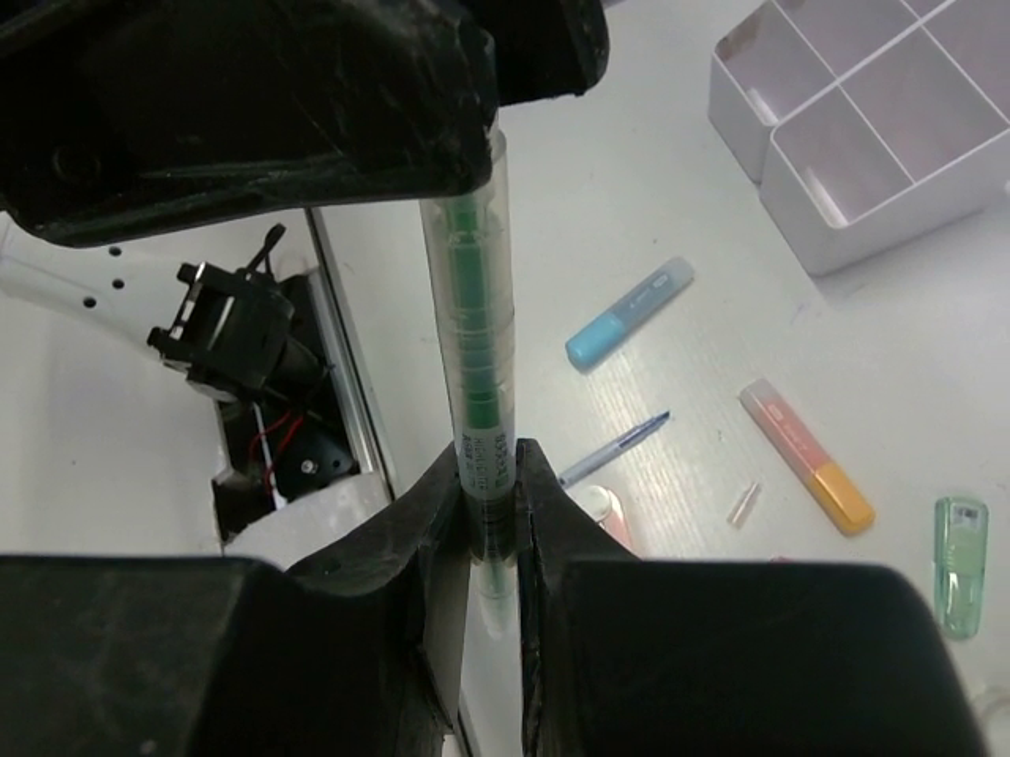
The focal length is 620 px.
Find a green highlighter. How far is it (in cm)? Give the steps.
Location: (963, 516)
Edges: (961, 497), (961, 639)
Size in the image = 639 − 497 = 142 px
Real size ≈ 8.5 cm
Depth = focal length × real size / size in the image = 620 × 8.5 / 142 = 37.1 cm
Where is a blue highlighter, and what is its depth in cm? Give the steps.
Location: (602, 338)
Edges: (572, 361), (688, 264)
Size in the image = √((688 − 572)² + (361 − 264)²) = 151 px
Real size ≈ 12.2 cm
Depth = focal length × real size / size in the image = 620 × 12.2 / 151 = 50.1 cm
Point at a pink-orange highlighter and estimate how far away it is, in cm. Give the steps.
Location: (811, 464)
Edges: (752, 385), (863, 529)
Size in the image = √((863 − 752)² + (529 − 385)²) = 182 px
Real size ≈ 11.7 cm
Depth = focal length × real size / size in the image = 620 × 11.7 / 182 = 39.9 cm
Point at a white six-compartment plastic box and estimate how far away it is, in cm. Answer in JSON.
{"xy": [864, 109], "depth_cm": 42.4}
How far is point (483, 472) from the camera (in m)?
0.11
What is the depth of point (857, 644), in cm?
3.1
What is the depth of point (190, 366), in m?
0.40
